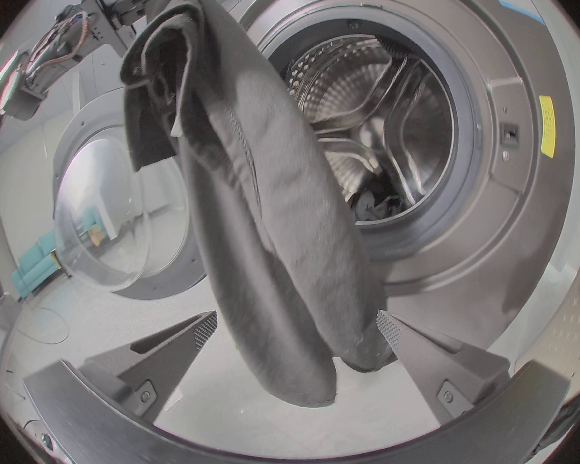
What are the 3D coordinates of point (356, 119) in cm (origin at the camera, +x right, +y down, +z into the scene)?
(17.0, -29.0, 37.4)

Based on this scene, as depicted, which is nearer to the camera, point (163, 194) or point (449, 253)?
point (449, 253)

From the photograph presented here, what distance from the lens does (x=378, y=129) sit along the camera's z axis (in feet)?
1.165

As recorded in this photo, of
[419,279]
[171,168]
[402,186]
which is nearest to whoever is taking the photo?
[419,279]

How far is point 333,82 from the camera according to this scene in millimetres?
375

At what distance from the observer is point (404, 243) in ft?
0.619

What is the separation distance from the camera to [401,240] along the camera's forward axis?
0.628ft

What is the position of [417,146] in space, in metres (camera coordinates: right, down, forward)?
(0.311, -0.209, 0.329)

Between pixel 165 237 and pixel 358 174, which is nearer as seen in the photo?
pixel 165 237

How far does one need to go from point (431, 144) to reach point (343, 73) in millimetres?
298

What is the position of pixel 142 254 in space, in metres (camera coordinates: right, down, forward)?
(-0.313, 0.049, 0.295)

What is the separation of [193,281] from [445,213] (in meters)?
0.444

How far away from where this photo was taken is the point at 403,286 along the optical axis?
0.211 meters

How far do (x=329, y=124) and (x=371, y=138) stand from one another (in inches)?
5.10

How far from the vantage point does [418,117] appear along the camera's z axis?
29.3 centimetres

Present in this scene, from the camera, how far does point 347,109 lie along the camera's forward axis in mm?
382

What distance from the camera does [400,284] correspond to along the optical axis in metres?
0.212

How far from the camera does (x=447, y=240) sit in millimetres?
151

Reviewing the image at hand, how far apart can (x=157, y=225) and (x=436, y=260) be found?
45.1 cm

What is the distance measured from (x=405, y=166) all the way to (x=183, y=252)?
1.804ft

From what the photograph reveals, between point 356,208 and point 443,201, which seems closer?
point 443,201

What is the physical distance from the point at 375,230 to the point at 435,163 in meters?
0.291

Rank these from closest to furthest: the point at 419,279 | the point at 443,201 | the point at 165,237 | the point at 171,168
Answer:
1. the point at 443,201
2. the point at 419,279
3. the point at 171,168
4. the point at 165,237
